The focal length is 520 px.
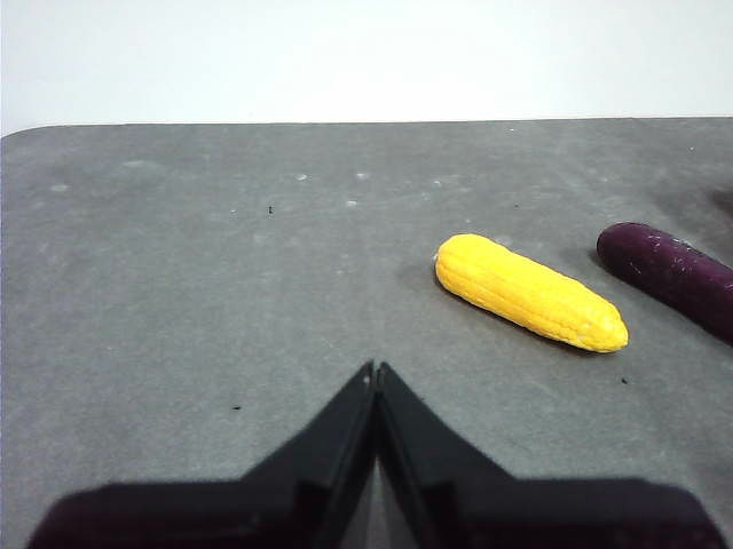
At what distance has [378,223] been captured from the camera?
0.46 meters

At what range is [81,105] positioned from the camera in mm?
672

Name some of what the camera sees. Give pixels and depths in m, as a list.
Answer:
- eggplant [670, 273]: 0.358 m
- corn cob [529, 292]: 0.324 m

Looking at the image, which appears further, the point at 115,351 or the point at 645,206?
the point at 645,206

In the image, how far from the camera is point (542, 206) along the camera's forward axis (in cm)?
50.2

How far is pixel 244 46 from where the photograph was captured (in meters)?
0.66

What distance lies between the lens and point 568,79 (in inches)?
28.47

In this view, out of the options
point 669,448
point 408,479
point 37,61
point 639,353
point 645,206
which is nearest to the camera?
point 408,479

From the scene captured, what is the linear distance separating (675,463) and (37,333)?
36.7cm

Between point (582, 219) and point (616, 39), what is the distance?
36.8 cm

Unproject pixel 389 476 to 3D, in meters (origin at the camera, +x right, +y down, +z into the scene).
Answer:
(0.003, 0.039, 0.100)

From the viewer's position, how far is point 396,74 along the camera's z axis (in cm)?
69.4

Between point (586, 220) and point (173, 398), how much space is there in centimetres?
38.1

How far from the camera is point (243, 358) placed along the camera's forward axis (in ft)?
1.02

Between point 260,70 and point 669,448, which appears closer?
point 669,448

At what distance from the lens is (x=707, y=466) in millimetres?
252

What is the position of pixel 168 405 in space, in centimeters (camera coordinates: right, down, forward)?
(-11.0, 6.9, 27.8)

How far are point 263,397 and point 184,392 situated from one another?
4.3cm
